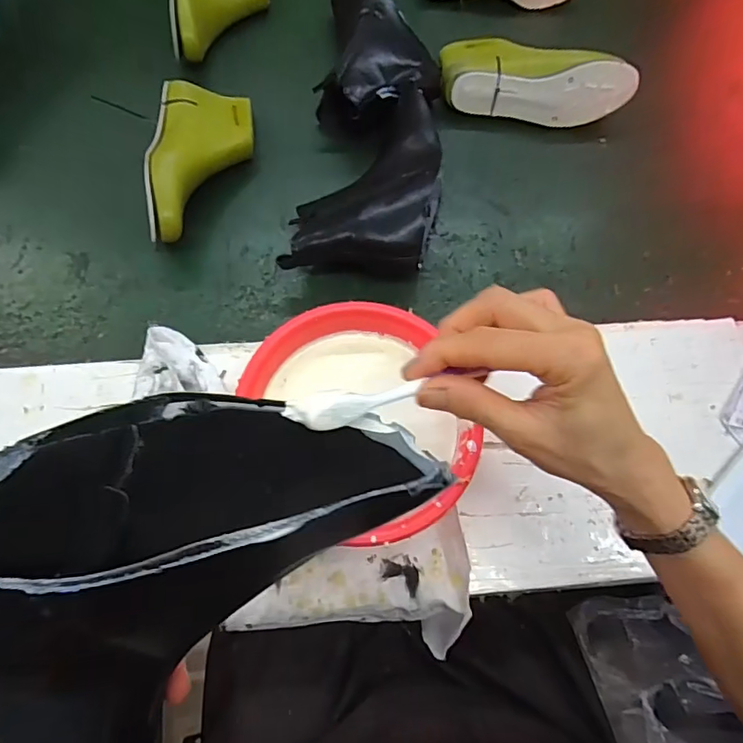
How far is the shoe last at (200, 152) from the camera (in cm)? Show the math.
Edges: (208, 89), (168, 243)
Real size ≈ 18.1 cm
Size in the image = √((208 − 168)² + (243 − 89)²) = 159 px
Focal length ≈ 500 px
Distance = focal length × real size ÷ size in the image = 500 × 18.1 ÷ 159 = 56.9 cm
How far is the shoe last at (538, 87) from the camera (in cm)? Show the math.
Edges: (439, 62), (638, 89)
Real size ≈ 25.8 cm
Size in the image = √((638 − 439)² + (89 − 62)²) = 201 px
Distance = focal length × real size ÷ size in the image = 500 × 25.8 ÷ 201 = 64.2 cm
